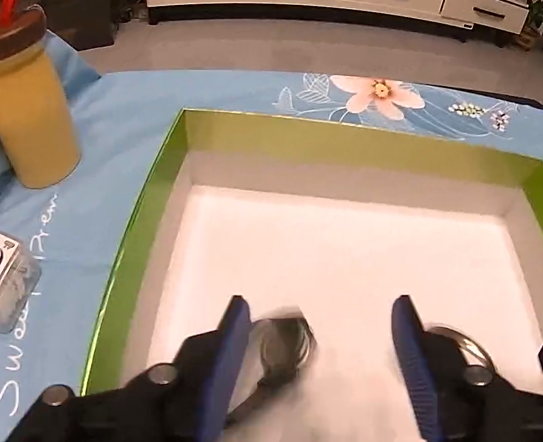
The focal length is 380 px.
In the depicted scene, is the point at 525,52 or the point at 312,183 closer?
the point at 312,183

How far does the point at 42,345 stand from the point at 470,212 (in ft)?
1.11

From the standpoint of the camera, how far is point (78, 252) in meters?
0.25

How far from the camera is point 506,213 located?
0.28 m

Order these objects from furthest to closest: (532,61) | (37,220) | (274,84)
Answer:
(532,61) → (274,84) → (37,220)

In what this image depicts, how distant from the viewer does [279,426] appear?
0.598ft

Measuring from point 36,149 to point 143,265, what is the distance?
16.1cm

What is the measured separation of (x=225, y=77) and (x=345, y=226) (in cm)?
22.9

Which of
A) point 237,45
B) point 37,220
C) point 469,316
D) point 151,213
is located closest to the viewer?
point 151,213

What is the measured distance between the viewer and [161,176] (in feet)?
0.70

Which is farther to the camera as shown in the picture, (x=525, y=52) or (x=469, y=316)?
(x=525, y=52)

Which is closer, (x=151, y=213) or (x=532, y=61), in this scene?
(x=151, y=213)

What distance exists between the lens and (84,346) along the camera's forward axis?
20.4 cm

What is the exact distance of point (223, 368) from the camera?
0.09 metres

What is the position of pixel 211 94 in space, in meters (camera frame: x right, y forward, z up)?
(-0.065, 0.373, 0.131)

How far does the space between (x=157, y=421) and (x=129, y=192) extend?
0.801ft

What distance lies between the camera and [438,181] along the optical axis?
0.857 ft

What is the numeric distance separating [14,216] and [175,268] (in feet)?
0.52

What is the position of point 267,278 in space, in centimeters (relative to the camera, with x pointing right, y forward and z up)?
(-0.3, 24.2, -3.7)

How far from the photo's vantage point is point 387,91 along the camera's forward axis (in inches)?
15.87

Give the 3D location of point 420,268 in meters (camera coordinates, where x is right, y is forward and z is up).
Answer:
(0.106, 0.251, -0.035)

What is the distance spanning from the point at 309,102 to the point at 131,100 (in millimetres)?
190

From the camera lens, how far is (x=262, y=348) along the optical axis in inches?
8.14
